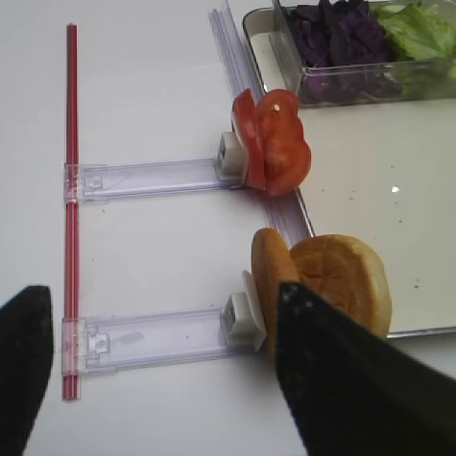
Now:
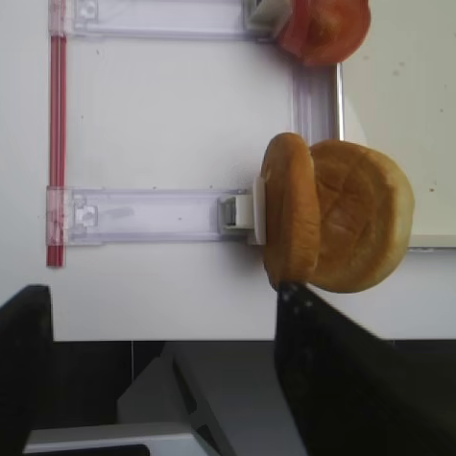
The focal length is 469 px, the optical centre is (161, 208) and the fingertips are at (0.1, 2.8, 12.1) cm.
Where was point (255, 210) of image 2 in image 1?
[251, 304]
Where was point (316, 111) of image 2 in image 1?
[291, 232]
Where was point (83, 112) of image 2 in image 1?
[93, 256]
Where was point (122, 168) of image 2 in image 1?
[129, 297]
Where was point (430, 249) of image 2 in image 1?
[429, 331]
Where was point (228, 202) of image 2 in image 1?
[228, 308]
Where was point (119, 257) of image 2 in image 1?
[133, 382]
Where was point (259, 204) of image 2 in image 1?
[253, 298]
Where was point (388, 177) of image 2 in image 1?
[353, 248]
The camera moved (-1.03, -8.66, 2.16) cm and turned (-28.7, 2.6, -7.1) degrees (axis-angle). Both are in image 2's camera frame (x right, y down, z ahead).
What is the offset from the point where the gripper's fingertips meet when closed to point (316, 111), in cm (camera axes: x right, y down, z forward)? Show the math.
Match in image 1: (291, 232)
Lens distortion: small
Without the rotation = (291, 232) rotated by (28.7, -2.6, 7.1) degrees = (291, 1)
Shift in y = 1 - 111 = -110 px
Pixels from centre = 1 - 208 = -207 px
Depth = (focal length * move down - pixels from centre * move ahead) / shift = (469 * (-8.66) - (-207) * 2.16) / (-110) = (-4061.54 - (-447.12)) / (-110) = -3614.42 / (-110) = 32.9 cm
Right of the camera: about 10.7 cm
Down from the camera: about -6.7 cm
From the fingertips = (right, down, depth) - fingertips = (10.7, -6.7, 32.9) - (0.1, 2.8, 12.1) = (10.6, -9.5, 20.8) cm
Is that point where the fingertips would close? no
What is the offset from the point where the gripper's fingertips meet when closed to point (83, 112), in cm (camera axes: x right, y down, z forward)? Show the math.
Match in image 1: (93, 256)
Lens distortion: small
Without the rotation = (93, 256) rotated by (28.7, -2.6, 7.1) degrees = (74, -1)
Shift in y = -1 - 112 = -113 px
Pixels from centre = -1 - 208 = -209 px
Depth = (focal length * move down - pixels from centre * move ahead) / shift = (469 * (-8.66) - (-209) * 2.16) / (-113) = (-4061.54 - (-451.44)) / (-113) = -3610.1 / (-113) = 31.9 cm
Right of the camera = (x - centre x) * depth / focal length = (83 - 161) * 31.9 / 469 = -5.3 cm
Down from the camera = (y - centre y) * depth / focal length = (112 - 208) * 31.9 / 469 = -6.5 cm
From the fingertips = (right, down, depth) - fingertips = (-5.3, -6.5, 31.9) - (0.1, 2.8, 12.1) = (-5.4, -9.3, 19.8) cm
Is that point where the fingertips would close? no
